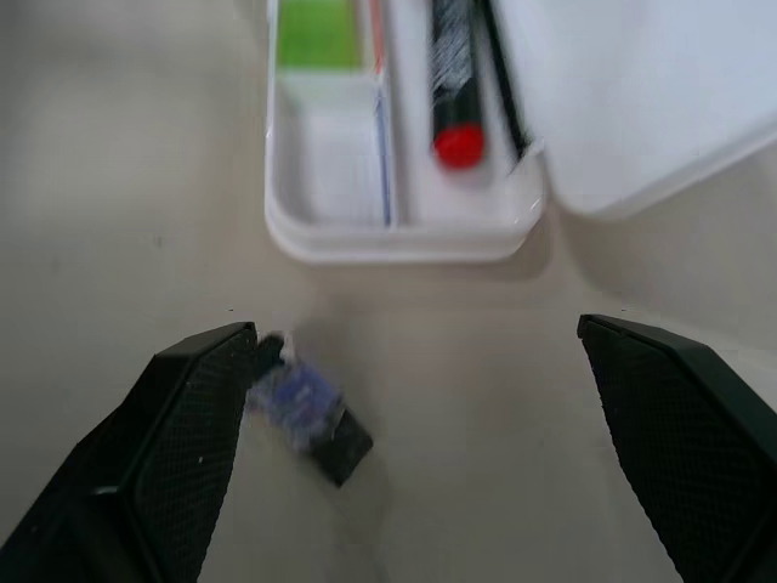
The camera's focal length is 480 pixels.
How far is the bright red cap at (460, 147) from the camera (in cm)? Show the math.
Real size ≈ 1.3 cm
Endpoints: (437, 153), (483, 142)
Size in pixels = √((483 − 437)² + (153 − 142)²) = 47 px
Depth = focal length × real size / size in pixels = 480 × 1.3 / 47 = 13.3 cm
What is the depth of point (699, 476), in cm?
6.5
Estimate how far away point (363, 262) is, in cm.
13.0
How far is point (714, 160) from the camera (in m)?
0.096
